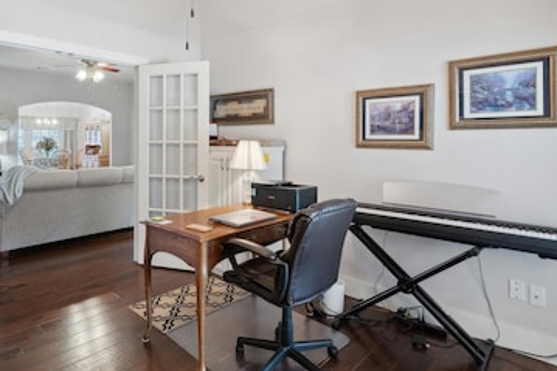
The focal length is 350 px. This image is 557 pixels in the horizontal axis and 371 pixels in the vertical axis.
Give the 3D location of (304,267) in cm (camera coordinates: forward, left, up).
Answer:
(191, -11, -40)

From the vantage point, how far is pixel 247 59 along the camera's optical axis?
3559 mm

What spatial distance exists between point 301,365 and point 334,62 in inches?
88.8

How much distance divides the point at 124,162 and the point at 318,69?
6298 mm

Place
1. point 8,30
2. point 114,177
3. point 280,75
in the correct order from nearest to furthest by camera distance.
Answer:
point 8,30
point 280,75
point 114,177

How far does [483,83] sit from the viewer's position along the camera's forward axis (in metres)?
2.46

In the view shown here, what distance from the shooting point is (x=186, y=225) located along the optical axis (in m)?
2.12

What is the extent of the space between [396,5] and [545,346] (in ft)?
7.83

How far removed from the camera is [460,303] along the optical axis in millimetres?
2715

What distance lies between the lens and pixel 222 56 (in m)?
3.75

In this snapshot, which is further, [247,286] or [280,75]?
[280,75]

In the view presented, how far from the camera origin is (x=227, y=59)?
3715 millimetres

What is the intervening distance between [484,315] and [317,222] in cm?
154

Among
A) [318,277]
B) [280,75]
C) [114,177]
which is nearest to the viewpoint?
[318,277]

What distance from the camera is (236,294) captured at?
3.06 metres

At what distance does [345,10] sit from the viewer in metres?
2.90

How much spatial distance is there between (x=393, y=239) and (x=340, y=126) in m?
0.97

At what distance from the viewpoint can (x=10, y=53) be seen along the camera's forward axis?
191 inches

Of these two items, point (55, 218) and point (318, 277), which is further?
point (55, 218)

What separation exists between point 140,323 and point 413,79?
8.65 feet

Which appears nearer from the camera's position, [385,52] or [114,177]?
[385,52]

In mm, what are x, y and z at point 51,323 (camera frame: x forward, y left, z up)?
(2365, 1601, -957)

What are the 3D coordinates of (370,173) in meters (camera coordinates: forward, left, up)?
(2.96, -0.69, 0.13)
